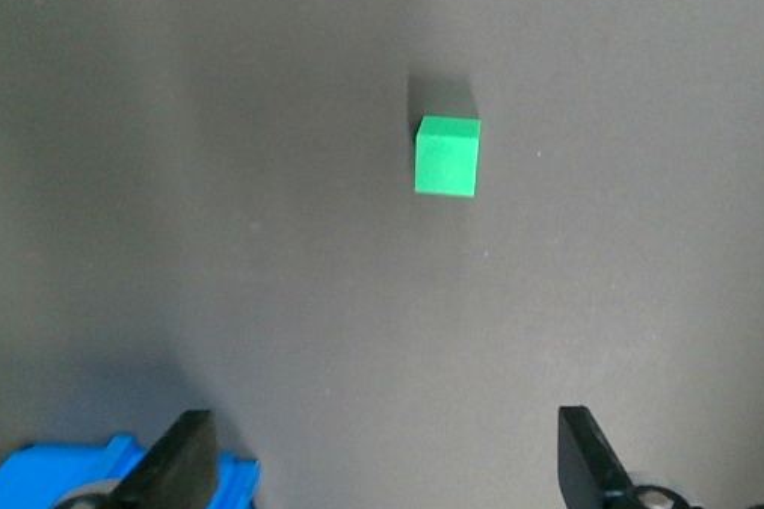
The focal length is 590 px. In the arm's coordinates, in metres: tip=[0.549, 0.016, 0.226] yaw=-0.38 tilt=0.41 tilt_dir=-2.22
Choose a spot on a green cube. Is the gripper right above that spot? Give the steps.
Green cube: pixel (447, 157)
Where the gripper would land: (447, 170)
Gap right in the image ≈ 0.000 m
Gap up in the image ≈ 0.008 m
Image right, in the arm's axes = (cos(yaw), sin(yaw)) = (cos(-0.38), sin(-0.38)) = (0.929, -0.371)
Image up, in the arm's axes = (-sin(yaw), cos(yaw)) = (0.371, 0.929)
Move = gap right × image right + gap up × image up = 0.000 × (0.929, -0.371) + 0.008 × (0.371, 0.929) = (0.003, 0.007) m
New position = tip + move = (0.549, 0.016) + (0.003, 0.007) = (0.552, 0.023) m
Length of the move = √(0.003² + 0.007²) = 0.008 m
Lined up (within 0.02 m)? 0.008 < 0.02, so yes
